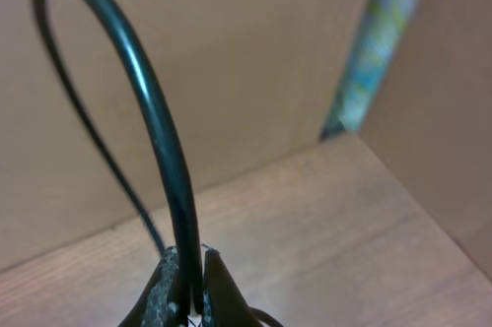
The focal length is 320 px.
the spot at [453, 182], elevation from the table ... 7.5 cm
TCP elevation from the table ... 37.2 cm
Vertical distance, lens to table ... 46.9 cm
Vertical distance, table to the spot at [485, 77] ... 21.1 cm
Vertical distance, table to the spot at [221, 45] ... 26.0 cm
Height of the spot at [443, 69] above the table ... 19.1 cm
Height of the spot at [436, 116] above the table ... 13.4 cm
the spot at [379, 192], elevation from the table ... 0.0 cm
